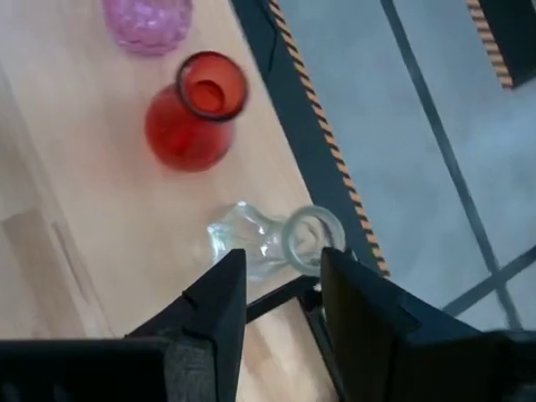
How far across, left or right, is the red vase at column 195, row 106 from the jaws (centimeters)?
4.2 cm to the left.
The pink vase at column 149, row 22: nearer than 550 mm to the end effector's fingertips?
Yep
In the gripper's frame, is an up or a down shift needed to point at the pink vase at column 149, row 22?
Move up.
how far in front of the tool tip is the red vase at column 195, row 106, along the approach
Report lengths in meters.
Roughly 0.115 m ahead of the tips.
